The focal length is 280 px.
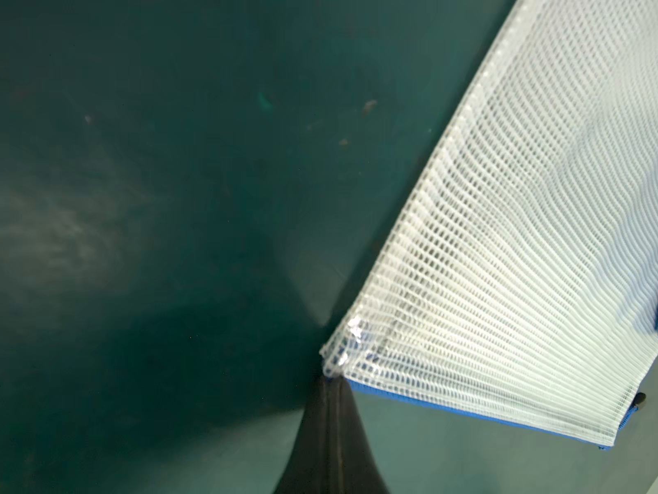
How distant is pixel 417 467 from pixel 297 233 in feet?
0.411

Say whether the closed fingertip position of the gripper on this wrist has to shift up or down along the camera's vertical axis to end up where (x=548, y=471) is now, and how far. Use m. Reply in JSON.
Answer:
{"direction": "down", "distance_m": 0.103}

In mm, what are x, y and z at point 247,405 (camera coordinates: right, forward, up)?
(-24, 83, -44)

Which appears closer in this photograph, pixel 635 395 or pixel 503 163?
pixel 503 163

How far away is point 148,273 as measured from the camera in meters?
0.063

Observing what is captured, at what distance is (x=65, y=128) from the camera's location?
51mm

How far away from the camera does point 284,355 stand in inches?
3.25

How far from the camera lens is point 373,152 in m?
0.074

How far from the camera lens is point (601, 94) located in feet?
0.348

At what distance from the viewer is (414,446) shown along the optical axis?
123 millimetres

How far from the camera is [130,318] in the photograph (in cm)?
6.4

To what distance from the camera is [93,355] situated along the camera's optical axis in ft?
0.209

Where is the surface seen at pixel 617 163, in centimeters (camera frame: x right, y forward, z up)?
(13.6, 12.6, 3.7)

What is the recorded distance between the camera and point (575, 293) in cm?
14.1

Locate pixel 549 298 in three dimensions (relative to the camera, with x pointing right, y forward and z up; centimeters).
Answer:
(10.7, 13.1, -2.3)

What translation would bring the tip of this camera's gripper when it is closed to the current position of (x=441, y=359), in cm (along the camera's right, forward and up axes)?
(4.3, 1.4, 0.7)

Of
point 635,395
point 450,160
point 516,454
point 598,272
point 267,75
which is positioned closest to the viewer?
point 267,75

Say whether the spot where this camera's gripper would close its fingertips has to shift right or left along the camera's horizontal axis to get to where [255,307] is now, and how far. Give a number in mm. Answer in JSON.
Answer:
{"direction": "left", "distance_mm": 22}

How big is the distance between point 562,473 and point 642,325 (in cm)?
12.2

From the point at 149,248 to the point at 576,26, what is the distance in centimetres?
14.4

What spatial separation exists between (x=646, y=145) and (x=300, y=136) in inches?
7.01

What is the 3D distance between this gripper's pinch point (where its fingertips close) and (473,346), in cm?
6.3

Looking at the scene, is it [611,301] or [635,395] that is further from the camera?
[635,395]

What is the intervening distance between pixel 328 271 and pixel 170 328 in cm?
4.2

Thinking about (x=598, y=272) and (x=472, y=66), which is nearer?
(x=472, y=66)

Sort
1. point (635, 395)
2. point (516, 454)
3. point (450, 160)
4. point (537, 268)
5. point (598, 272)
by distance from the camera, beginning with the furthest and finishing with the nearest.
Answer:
point (635, 395) > point (516, 454) > point (598, 272) > point (537, 268) > point (450, 160)

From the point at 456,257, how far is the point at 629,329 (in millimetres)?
194
